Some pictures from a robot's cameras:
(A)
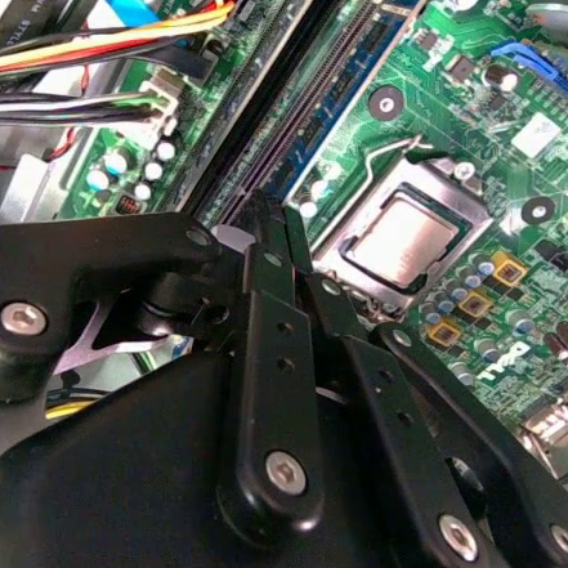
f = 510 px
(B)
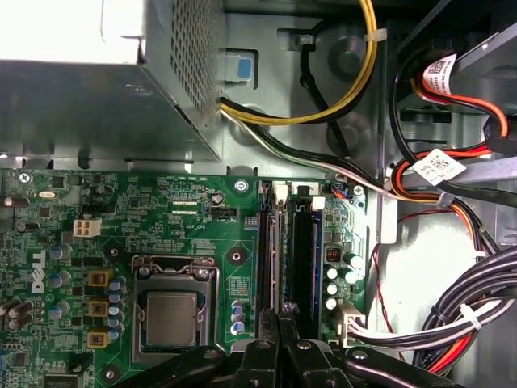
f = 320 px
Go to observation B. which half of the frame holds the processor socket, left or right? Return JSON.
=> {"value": "left"}
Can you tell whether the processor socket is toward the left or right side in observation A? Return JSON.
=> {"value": "right"}
